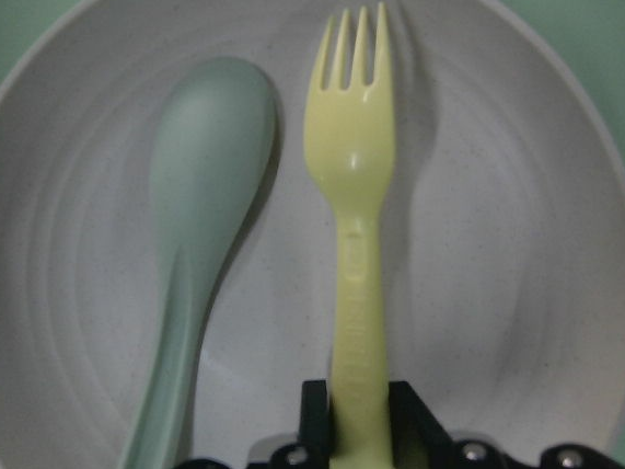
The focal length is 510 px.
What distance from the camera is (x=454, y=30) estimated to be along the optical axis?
137 mm

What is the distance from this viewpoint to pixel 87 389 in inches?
6.43

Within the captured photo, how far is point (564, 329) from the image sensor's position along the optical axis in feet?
0.477

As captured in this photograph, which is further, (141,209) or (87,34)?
(141,209)

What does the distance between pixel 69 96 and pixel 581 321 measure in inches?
6.28

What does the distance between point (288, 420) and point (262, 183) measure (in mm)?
70

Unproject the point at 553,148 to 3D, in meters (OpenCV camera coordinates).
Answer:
(0.067, -0.024, 0.140)

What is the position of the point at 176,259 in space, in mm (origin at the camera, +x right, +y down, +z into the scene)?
(-42, 8, 157)

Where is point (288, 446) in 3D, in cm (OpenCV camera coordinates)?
(-0.5, 4.8, 11.7)

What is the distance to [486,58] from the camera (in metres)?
0.138

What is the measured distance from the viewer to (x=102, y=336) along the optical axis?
16.3cm

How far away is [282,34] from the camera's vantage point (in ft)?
0.486

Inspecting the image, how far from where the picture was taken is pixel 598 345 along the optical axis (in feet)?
0.459

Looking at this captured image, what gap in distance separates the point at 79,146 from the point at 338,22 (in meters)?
0.086

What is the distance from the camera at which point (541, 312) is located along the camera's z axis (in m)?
0.149

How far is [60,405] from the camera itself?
160 mm

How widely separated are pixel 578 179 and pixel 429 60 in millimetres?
53

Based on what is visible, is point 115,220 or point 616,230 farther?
point 115,220

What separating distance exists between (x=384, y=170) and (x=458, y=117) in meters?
0.027

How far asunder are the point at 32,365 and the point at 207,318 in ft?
0.180
